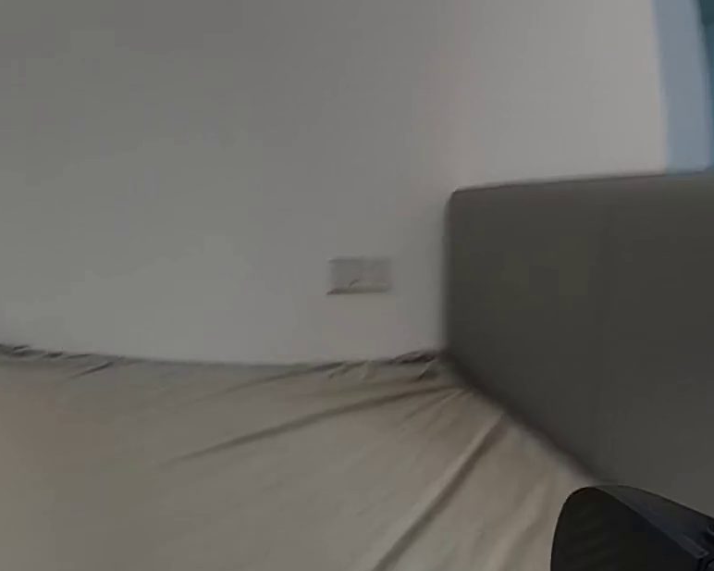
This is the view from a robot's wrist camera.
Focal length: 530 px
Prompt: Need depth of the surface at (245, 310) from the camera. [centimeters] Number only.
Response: 143.4

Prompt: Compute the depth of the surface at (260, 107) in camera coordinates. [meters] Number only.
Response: 1.356

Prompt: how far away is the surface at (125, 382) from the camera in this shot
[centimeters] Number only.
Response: 120.8

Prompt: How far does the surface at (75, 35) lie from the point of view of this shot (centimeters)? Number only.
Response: 121.0

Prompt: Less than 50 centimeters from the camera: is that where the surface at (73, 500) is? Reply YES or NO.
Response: NO

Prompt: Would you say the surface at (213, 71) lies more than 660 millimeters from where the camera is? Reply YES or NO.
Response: YES

